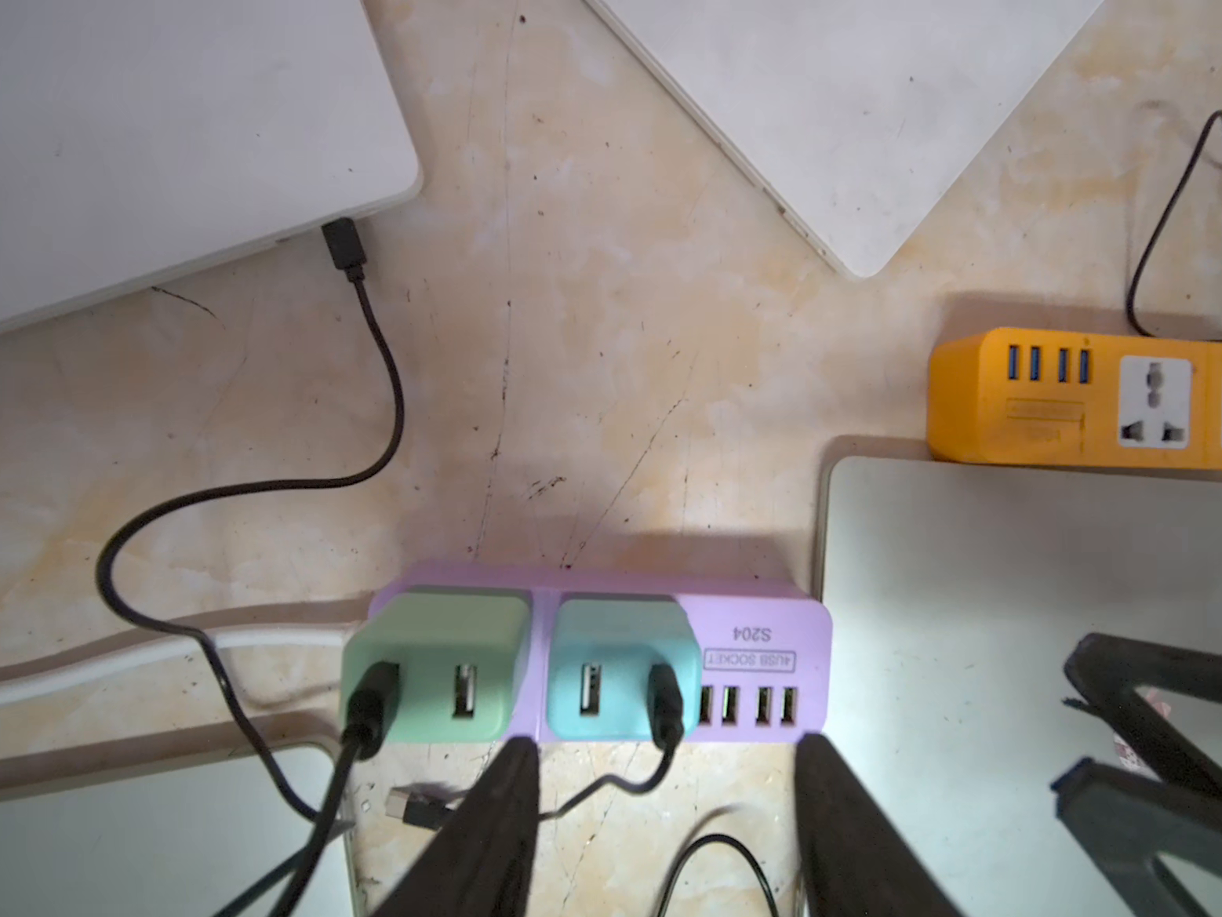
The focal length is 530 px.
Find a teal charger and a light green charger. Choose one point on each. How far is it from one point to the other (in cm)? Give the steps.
Teal charger: at (620, 635), depth ~ 13.7 cm
Light green charger: at (453, 635), depth ~ 13.0 cm
Offset in the image plane ~ 4.1 cm
Depth offset = 13.7 - 13.0 = 0.7 cm
Total distance = sqrt(offset in the image plane**2 + depth offset**2) = sqrt(4.1**2 + 0.7**2) = 4.2 cm
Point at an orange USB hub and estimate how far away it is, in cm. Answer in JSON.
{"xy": [1034, 397], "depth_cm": 20.3}
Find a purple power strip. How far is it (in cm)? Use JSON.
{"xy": [761, 625], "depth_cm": 18.7}
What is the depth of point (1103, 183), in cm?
24.2
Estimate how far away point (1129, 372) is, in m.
0.209
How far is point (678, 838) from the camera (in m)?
0.215
